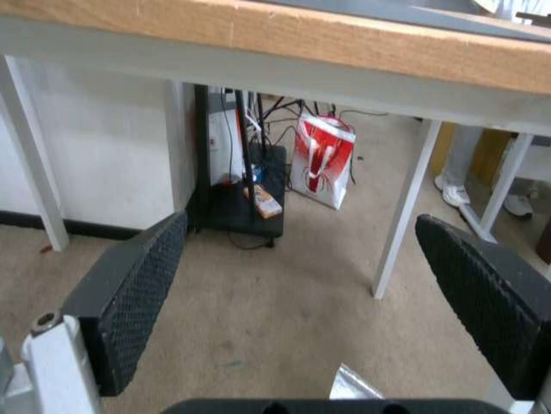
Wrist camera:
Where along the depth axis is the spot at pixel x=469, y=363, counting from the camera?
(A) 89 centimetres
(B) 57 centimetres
A
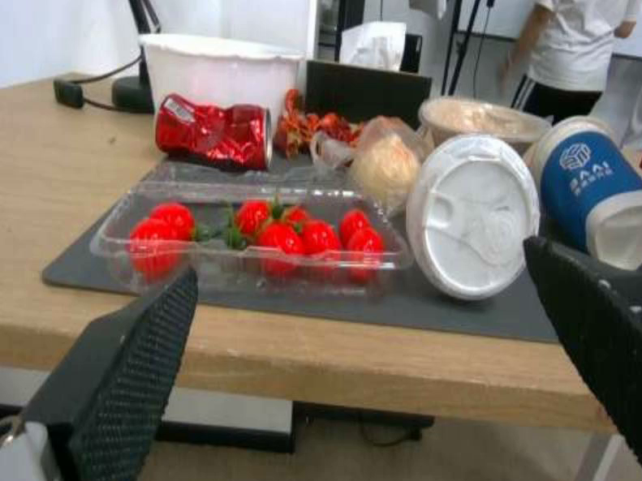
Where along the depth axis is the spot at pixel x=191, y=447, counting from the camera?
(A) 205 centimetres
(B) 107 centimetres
B
